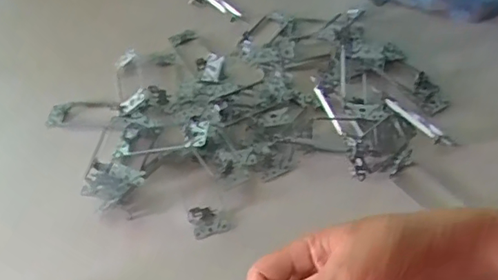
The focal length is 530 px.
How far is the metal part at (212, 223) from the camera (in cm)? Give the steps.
Edges: (190, 223), (230, 223)
Actual span ≈ 3.8 cm
Apparent span = 230 - 190 = 40 px
Depth = focal length × actual span / apparent span = 530 × 3.8 / 40 = 50.4 cm
